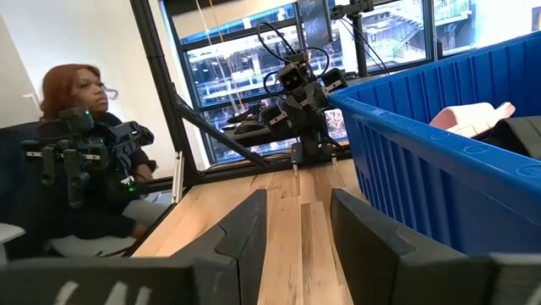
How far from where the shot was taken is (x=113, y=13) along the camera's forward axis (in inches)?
110.50

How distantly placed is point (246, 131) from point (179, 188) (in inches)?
15.95

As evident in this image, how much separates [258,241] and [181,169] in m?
0.74

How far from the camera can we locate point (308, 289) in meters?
0.34

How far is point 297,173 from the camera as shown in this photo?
754 mm

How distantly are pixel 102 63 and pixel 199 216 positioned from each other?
111.27 inches

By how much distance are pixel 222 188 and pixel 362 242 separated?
27.72 inches

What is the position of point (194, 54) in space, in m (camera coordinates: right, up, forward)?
(-1.015, 1.262, 3.499)

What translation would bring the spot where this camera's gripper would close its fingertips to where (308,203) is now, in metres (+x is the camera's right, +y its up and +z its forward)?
(0.059, -0.084, 0.458)

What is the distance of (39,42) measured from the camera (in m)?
2.27

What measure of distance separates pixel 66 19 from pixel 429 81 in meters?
3.11

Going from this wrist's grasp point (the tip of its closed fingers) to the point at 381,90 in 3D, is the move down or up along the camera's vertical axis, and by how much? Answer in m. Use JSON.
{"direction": "up", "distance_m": 0.148}

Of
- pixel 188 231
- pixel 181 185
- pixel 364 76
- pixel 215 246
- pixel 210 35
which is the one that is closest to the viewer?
pixel 215 246

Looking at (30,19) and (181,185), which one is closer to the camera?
(181,185)

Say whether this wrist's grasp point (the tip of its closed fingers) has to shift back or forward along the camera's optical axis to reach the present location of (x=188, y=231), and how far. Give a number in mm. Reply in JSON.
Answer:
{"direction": "forward", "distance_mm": 445}

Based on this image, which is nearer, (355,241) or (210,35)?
(355,241)

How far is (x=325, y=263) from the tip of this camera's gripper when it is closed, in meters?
0.31

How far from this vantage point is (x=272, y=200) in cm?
61.6

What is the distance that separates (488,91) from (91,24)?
10.680 ft

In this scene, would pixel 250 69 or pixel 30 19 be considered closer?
pixel 30 19

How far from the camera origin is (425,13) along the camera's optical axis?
3.33 m

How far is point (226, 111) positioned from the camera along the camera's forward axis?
3.62 meters

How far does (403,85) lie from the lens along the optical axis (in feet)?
1.84

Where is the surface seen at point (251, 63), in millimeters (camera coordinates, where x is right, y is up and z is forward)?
(-286, 1130, 3437)

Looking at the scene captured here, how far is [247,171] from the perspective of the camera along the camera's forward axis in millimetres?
811

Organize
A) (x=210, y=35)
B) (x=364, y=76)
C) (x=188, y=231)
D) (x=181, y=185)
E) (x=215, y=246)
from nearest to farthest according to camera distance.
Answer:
1. (x=215, y=246)
2. (x=188, y=231)
3. (x=181, y=185)
4. (x=364, y=76)
5. (x=210, y=35)

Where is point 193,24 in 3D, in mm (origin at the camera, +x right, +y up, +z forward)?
(-1005, 1616, 3419)
